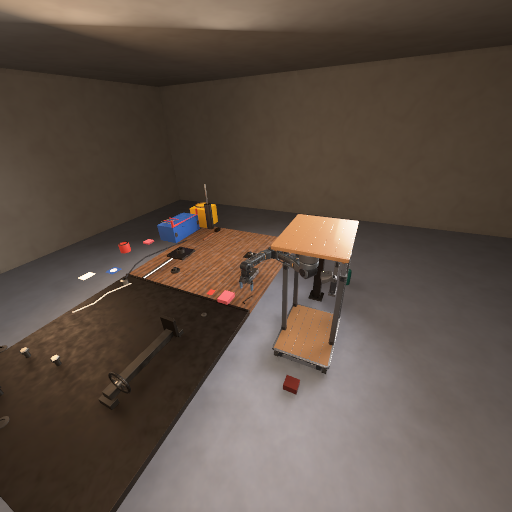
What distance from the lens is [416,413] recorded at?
1.983 metres

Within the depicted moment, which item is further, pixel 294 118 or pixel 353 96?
pixel 294 118

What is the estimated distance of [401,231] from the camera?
5062 mm

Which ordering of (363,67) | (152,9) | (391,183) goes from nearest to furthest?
(152,9)
(363,67)
(391,183)

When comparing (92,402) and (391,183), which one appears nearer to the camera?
(92,402)

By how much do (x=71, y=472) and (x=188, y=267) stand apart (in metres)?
1.754

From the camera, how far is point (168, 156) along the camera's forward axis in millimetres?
7002

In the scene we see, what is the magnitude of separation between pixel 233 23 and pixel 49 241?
16.157 feet

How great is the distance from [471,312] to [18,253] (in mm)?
7111

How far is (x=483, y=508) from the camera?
149.6 cm

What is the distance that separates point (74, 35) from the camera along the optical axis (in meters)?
2.520

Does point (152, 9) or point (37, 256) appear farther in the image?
point (37, 256)

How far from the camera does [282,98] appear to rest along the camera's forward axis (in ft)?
16.996

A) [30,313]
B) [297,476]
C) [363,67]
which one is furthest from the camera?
[363,67]

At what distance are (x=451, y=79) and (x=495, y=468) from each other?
525.4 centimetres

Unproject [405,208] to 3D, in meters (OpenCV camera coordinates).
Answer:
(3.225, -1.025, 5.158)

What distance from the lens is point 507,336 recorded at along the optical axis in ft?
8.609

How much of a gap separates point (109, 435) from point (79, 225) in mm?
5209

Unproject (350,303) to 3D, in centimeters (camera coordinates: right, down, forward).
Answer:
(125.5, 63.1, 317.4)

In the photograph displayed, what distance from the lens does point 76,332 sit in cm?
185.2

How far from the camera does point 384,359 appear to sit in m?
2.431

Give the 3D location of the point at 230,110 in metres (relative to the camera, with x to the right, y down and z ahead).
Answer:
(-0.615, -3.509, 5.767)

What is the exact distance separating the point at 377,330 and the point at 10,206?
6013mm
